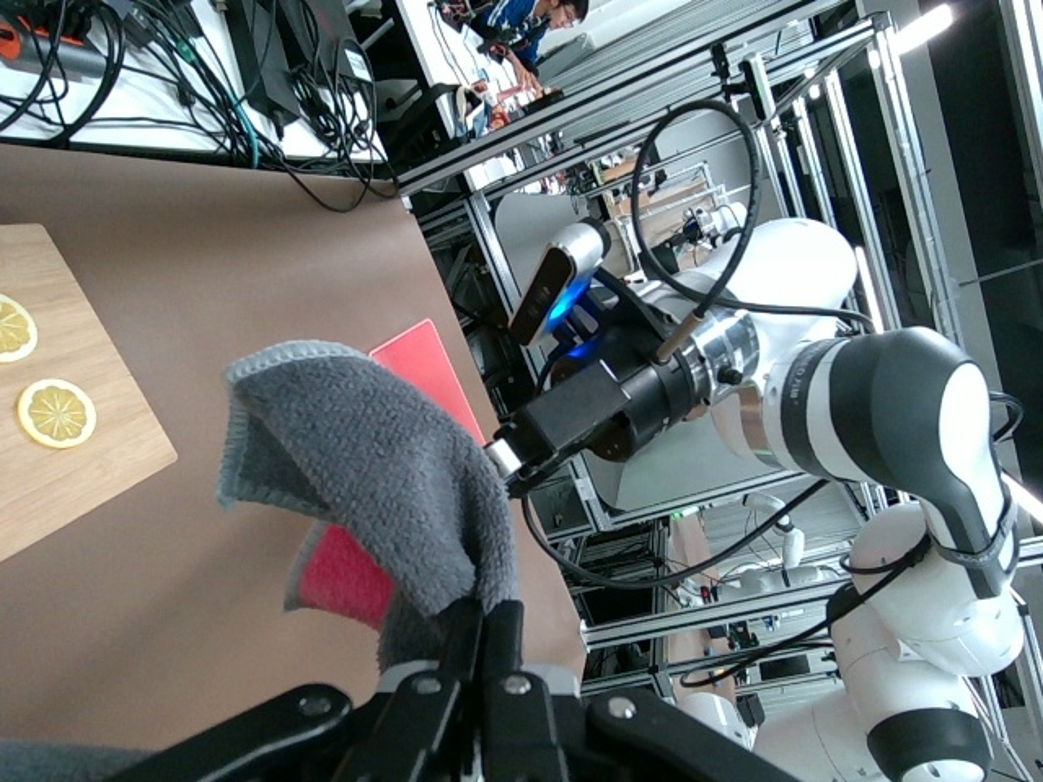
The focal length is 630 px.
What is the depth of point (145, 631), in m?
0.550
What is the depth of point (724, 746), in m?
0.099
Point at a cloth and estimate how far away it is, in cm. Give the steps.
Location: (334, 440)
Edge pixels: (242, 360), (467, 595)
Size in pixels = √((467 − 242)² + (595 − 360)²) = 325 px
Real size ≈ 8.0 cm
Depth = focal length × real size ÷ size in pixels = 630 × 8.0 ÷ 325 = 15.5 cm
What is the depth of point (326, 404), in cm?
15.7
